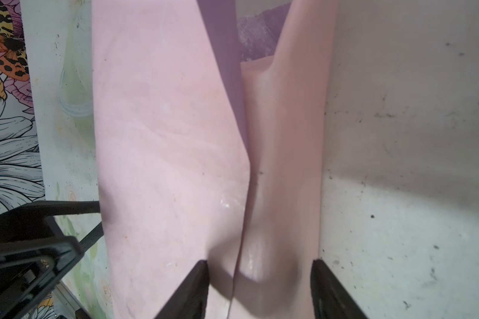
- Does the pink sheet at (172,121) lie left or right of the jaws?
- Left
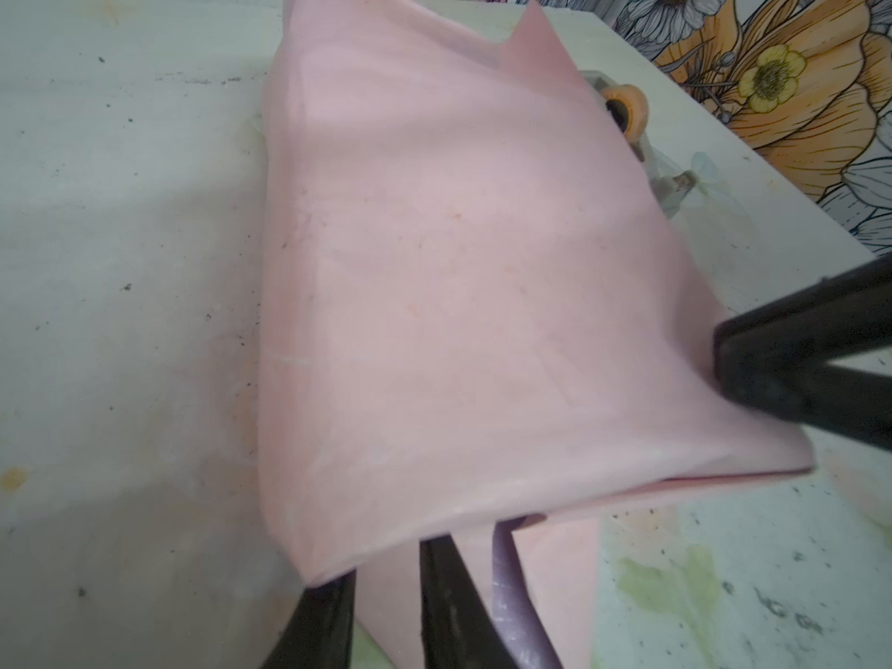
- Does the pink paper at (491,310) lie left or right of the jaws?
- Right
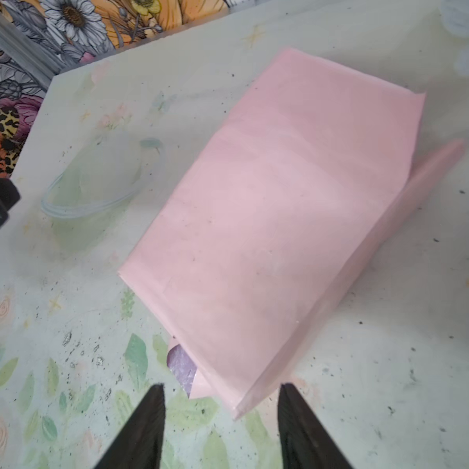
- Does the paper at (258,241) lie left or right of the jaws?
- Right
